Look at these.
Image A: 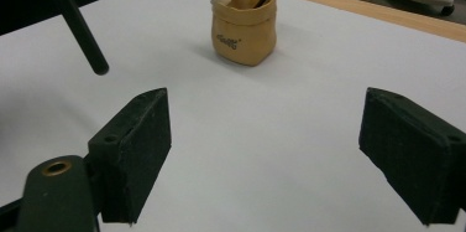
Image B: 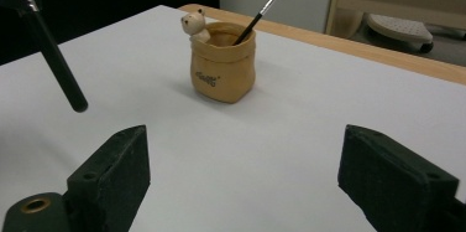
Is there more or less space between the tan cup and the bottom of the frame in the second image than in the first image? Less
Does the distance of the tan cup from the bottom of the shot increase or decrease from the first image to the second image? Decrease
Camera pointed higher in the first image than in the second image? No
